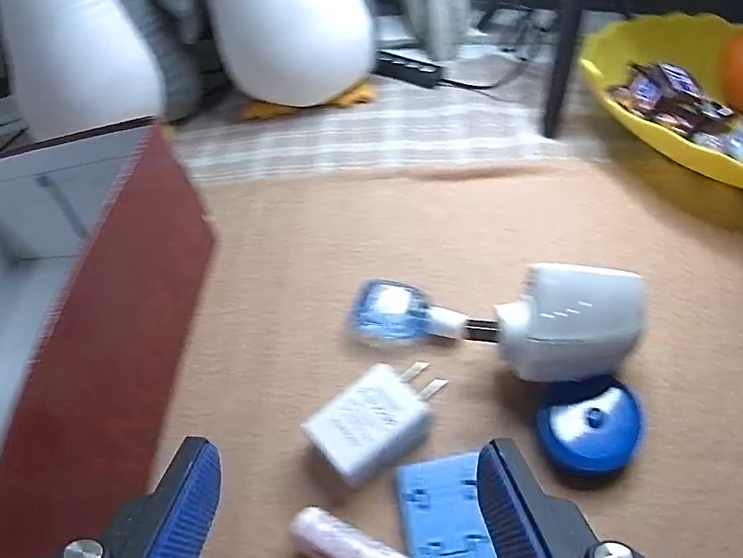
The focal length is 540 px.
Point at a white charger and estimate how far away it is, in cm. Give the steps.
Position in the image: (380, 418)
Opposite edges: (354, 382), (409, 450)
Size in the image = √((409 − 354)² + (450 − 382)²) = 87 px
Actual size ≈ 4.0 cm
Depth = focal length × actual size ÷ size in the image = 540 × 4.0 ÷ 87 = 24.8 cm
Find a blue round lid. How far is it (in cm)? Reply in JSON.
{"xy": [589, 421], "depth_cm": 22.3}
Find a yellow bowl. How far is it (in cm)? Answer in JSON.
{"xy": [691, 42], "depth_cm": 35.0}
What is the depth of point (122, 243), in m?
0.233
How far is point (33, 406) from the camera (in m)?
0.171
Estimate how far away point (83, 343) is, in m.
0.203
